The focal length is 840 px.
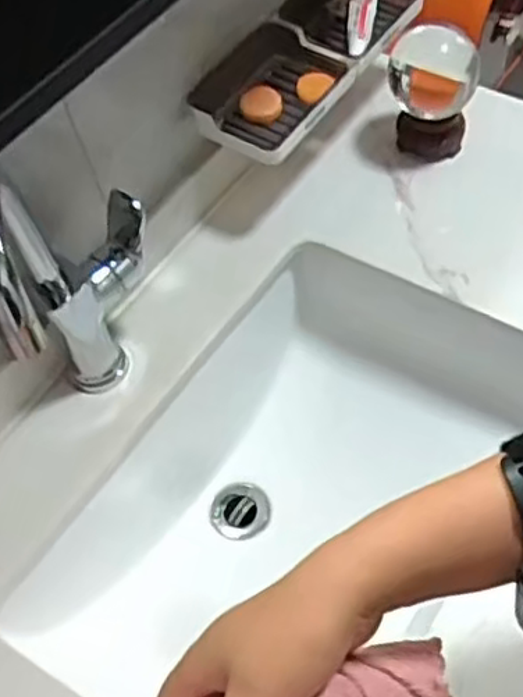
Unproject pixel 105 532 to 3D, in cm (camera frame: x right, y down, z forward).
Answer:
(-15.7, 18.7, 86.8)

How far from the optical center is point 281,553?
2.994 ft

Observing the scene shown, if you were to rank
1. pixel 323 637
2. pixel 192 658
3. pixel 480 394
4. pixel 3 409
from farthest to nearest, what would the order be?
pixel 480 394 → pixel 3 409 → pixel 192 658 → pixel 323 637

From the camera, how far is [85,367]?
73.4 centimetres

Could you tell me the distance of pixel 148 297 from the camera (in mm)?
796

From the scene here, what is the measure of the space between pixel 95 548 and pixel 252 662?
0.517 meters

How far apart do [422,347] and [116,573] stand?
1.265ft

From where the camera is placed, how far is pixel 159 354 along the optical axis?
816mm

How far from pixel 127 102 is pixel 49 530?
38.1cm

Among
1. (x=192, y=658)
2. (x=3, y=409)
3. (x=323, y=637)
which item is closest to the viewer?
(x=323, y=637)

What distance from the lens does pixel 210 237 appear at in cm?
80.9

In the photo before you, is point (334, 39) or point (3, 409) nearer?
point (3, 409)

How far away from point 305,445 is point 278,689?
0.538 m

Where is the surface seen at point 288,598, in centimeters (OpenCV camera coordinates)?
(1.3, 11.6, 38.3)

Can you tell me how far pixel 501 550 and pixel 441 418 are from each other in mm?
479

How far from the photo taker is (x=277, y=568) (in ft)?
2.995

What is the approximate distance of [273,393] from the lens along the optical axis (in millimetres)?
900

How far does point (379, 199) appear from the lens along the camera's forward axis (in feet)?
2.760

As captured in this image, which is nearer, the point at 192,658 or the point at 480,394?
the point at 192,658

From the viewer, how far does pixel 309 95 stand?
0.788m

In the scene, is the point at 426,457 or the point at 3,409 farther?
the point at 426,457

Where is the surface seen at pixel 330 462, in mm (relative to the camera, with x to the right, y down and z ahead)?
(76, 125, 906)

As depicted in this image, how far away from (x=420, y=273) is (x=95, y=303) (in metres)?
0.294
